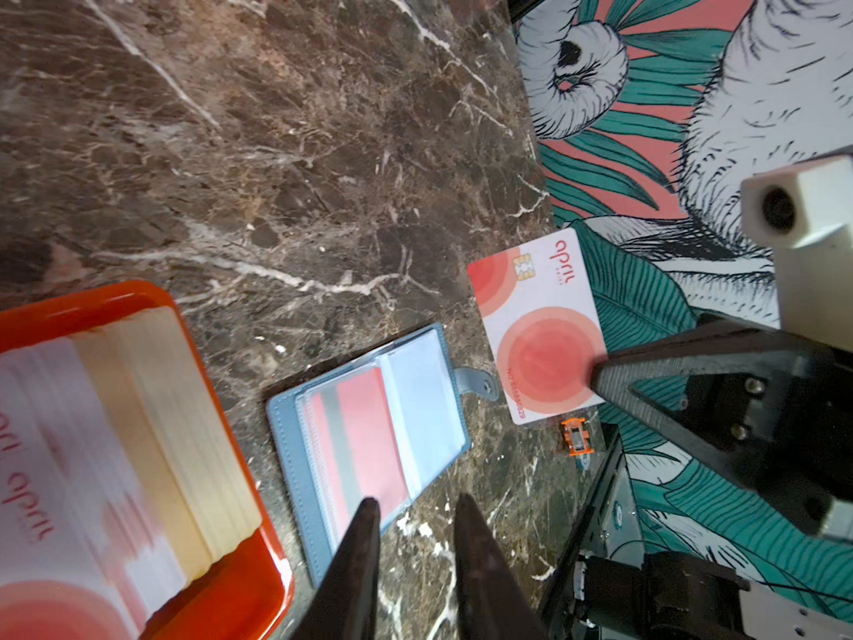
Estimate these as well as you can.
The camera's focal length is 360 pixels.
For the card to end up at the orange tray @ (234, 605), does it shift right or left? left
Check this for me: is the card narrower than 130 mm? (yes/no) Yes.
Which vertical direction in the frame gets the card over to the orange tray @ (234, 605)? down
